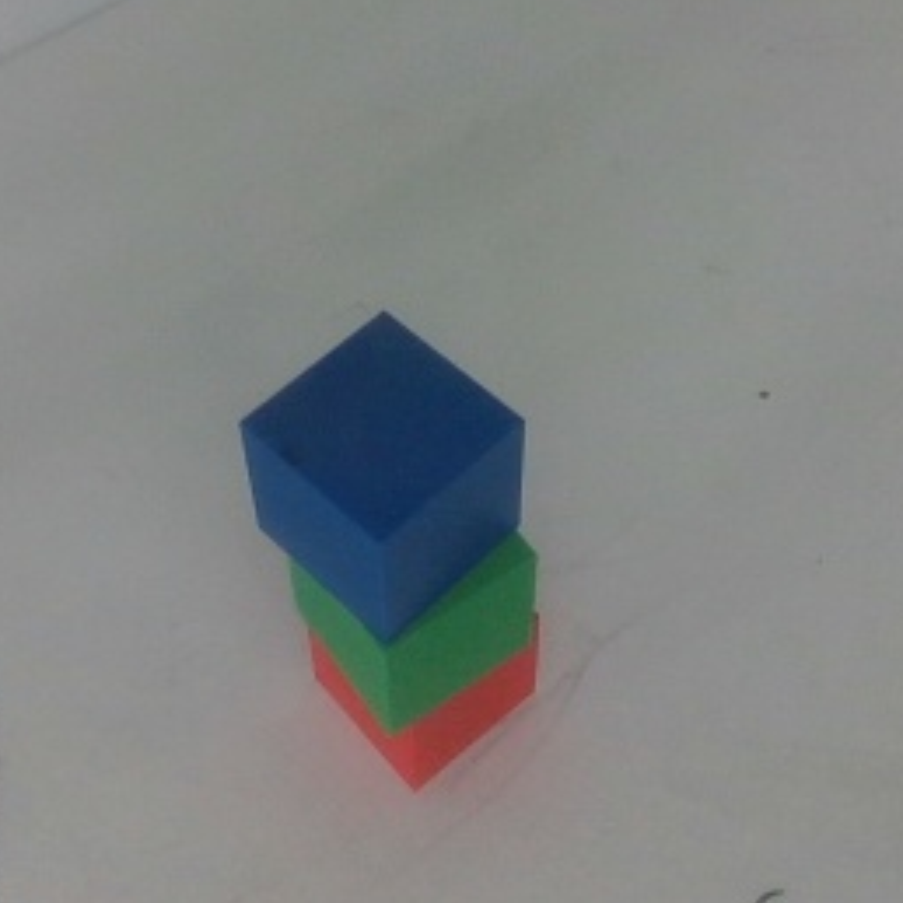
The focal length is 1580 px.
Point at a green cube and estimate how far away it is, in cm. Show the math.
Location: (467, 635)
Edge pixels: (329, 649), (530, 623)
Apparent size = √((530 − 329)² + (649 − 623)²) = 203 px
True size ≈ 5.7 cm
Distance = focal length × true size ÷ apparent size = 1580 × 5.7 ÷ 203 = 44.4 cm
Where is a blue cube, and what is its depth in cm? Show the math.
Location: (379, 439)
Edge pixels: (296, 378), (479, 561)
Apparent size = √((479 − 296)² + (561 − 378)²) = 259 px
True size ≈ 6.7 cm
Distance = focal length × true size ÷ apparent size = 1580 × 6.7 ÷ 259 = 40.9 cm
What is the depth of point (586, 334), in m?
0.59
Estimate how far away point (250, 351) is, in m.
0.60
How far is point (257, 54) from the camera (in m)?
0.71
